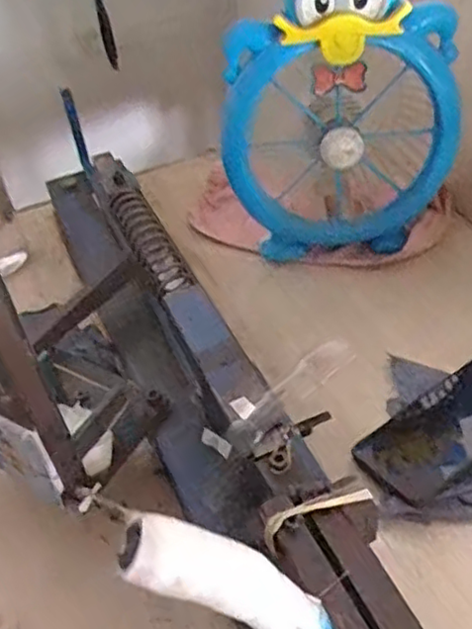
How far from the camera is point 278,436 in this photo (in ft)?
1.251

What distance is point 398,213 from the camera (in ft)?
2.314

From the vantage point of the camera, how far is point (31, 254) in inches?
30.99

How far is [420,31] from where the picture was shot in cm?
59.0

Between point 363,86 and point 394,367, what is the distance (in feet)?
0.856

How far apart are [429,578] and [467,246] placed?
1.199 feet

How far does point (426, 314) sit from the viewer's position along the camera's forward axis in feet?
2.180

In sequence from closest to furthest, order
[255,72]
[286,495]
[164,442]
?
[286,495] → [164,442] → [255,72]

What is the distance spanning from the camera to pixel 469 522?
49.4 cm

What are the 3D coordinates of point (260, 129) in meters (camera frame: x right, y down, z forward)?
(0.025, -0.184, 0.660)

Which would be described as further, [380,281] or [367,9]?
[380,281]

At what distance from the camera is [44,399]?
411mm

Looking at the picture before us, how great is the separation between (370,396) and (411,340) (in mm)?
93

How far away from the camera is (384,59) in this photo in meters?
0.596

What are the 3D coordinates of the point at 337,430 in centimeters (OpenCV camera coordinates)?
(8.3, 9.4, 54.6)

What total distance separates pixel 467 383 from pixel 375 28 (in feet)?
1.010

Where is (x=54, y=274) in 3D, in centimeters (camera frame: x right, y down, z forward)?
(-22.2, -4.9, 81.6)

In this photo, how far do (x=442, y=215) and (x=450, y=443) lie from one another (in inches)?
11.86

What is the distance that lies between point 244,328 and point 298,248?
126 mm

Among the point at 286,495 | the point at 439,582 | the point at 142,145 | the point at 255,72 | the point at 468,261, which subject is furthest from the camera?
the point at 142,145

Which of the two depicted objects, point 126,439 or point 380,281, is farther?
point 380,281

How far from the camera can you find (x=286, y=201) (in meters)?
0.743

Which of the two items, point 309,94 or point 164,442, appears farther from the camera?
point 309,94
